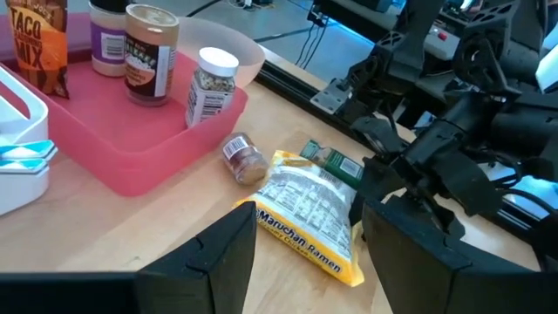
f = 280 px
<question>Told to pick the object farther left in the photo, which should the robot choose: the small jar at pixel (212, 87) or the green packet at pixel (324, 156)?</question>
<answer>the small jar</answer>
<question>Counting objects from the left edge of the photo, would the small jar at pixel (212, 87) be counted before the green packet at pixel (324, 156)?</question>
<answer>yes</answer>
